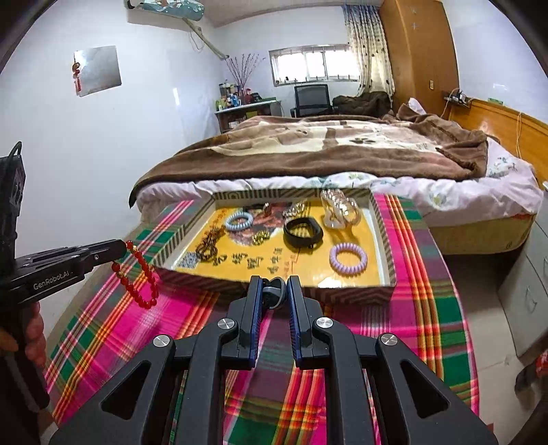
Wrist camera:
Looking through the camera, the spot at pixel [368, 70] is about 179 cm away.
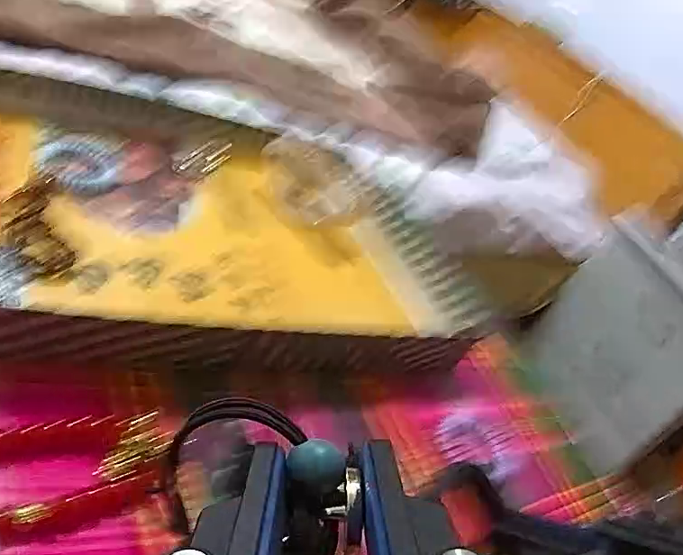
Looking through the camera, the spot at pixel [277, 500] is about 10 cm away.
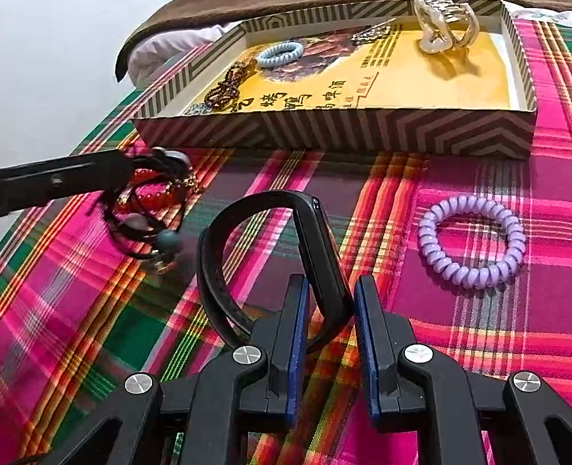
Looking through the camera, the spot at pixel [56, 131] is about 119 cm away.
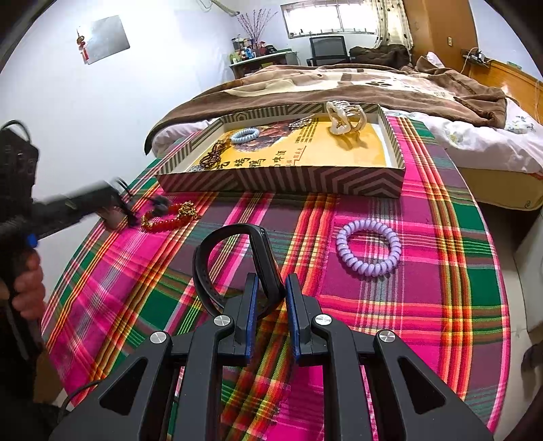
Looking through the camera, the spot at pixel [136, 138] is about 121 cm away.
